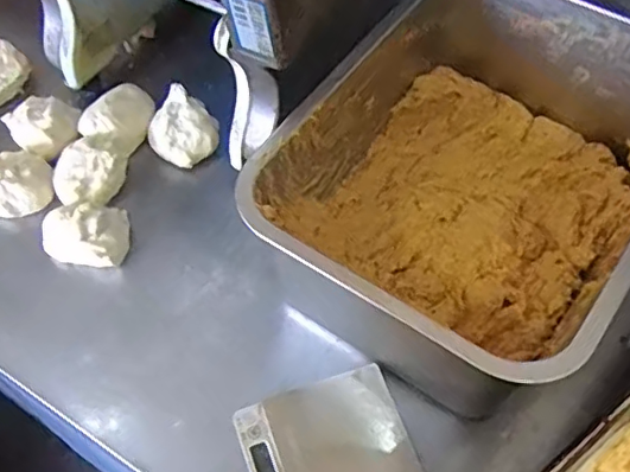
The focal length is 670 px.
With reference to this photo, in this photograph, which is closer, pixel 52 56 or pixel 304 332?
pixel 304 332

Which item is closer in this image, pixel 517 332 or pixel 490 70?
pixel 517 332

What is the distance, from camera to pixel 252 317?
0.598 m

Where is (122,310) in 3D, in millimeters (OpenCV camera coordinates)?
(-178, 69, 606)

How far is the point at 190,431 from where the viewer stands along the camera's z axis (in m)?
0.542

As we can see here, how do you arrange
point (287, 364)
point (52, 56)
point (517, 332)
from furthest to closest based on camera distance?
point (52, 56), point (287, 364), point (517, 332)

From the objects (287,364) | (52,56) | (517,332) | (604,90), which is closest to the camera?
(517,332)

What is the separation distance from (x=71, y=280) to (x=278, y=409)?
0.816 feet

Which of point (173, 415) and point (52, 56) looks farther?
point (52, 56)

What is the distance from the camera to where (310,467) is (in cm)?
50.9

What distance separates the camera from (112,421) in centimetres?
55.5

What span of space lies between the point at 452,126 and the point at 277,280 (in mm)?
230

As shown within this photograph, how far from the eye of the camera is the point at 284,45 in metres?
0.506

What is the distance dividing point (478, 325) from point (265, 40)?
27.0 centimetres

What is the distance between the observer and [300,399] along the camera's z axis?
0.540 meters

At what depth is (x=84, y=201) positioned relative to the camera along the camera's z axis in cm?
63.0

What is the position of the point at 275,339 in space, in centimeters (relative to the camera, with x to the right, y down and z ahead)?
(-3.6, 9.3, 58.9)

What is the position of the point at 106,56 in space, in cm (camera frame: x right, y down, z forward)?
(-23.0, -19.5, 73.4)

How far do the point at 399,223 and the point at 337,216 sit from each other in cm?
5.5

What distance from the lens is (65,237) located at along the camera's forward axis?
0.602 meters

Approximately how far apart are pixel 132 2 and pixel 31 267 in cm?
31.0

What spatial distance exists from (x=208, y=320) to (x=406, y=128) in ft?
0.873

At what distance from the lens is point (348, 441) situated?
518 mm
